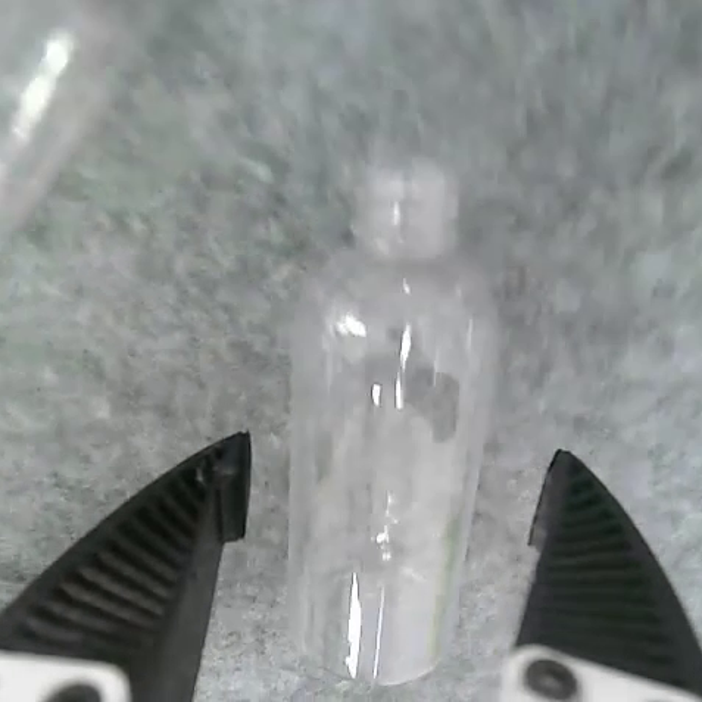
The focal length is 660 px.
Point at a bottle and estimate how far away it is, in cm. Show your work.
Pixel: (393, 337)
Edge pixels: (292, 421), (487, 424)
Size in pixels = √((487 − 292)² + (424 − 421)²) = 195 px
Real size ≈ 4.9 cm
Depth = focal length × real size ÷ size in pixels = 660 × 4.9 ÷ 195 = 16.6 cm
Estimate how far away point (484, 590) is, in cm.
18.6
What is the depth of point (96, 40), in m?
0.136
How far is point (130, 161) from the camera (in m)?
0.142
